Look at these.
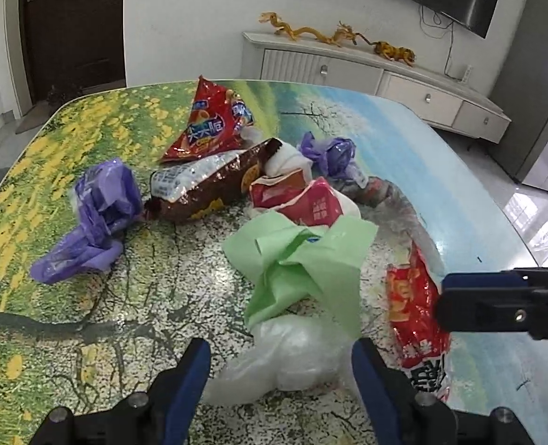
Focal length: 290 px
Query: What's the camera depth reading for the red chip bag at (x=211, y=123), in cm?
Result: about 22.8 centimeters
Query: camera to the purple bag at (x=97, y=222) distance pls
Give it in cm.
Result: about 15.6 centimeters
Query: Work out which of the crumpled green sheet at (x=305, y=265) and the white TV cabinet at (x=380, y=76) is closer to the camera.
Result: the crumpled green sheet
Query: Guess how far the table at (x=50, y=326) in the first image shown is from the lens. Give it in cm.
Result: about 12.5 centimeters
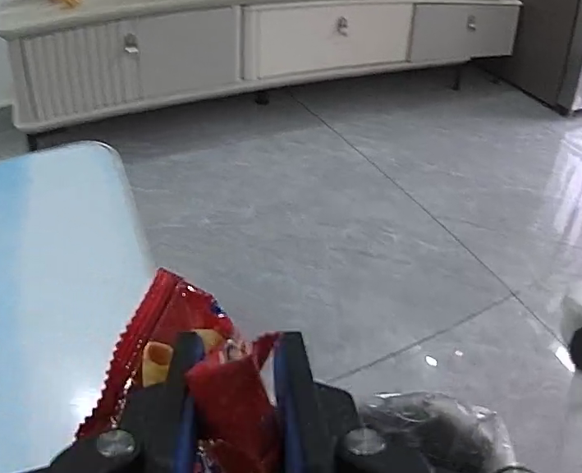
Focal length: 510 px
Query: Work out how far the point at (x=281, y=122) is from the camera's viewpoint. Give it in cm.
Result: about 150.1 centimeters
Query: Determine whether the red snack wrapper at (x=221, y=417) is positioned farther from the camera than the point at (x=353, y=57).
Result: no
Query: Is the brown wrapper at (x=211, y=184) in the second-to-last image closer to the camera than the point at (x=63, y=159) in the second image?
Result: yes
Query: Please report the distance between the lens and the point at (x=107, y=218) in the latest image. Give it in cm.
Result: about 37.4 centimeters
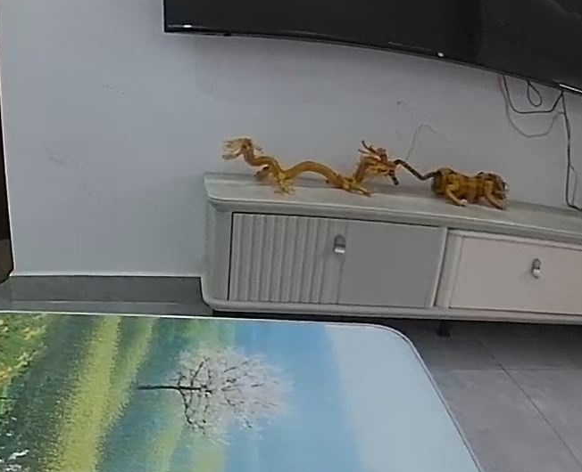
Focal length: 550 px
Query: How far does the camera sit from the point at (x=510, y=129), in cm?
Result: about 171.6 centimeters
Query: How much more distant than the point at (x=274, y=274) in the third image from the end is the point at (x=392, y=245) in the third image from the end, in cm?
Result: about 6.9 centimeters
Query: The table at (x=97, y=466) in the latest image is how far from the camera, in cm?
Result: about 31.0 centimeters
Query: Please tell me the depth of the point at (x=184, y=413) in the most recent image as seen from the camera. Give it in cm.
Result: about 38.2 centimeters
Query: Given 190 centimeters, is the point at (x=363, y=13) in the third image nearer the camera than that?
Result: yes
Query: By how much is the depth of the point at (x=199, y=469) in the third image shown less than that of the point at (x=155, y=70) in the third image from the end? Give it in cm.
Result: 94.5 centimeters
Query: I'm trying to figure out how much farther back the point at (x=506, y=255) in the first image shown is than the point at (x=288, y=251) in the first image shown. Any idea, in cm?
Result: about 8.8 centimeters
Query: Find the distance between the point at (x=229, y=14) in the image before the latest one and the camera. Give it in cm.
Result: about 124.3 centimeters
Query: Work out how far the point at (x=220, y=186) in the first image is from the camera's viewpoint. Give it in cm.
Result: about 18.7 centimeters
